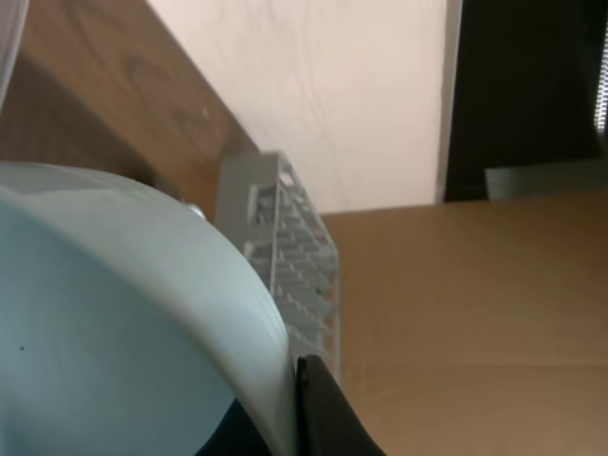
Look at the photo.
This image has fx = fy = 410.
Q1. The surface at (25,289) from the surface at (530,166), distance?
A1. 1.160 metres

Q2. The surface at (331,66) from the surface at (91,362), distance?
A2. 0.573 metres

Q3. The surface at (226,146) from the surface at (24,112), distance?
A3. 0.387 metres

Q4. distance camera the surface at (24,112)
A4. 0.318 metres

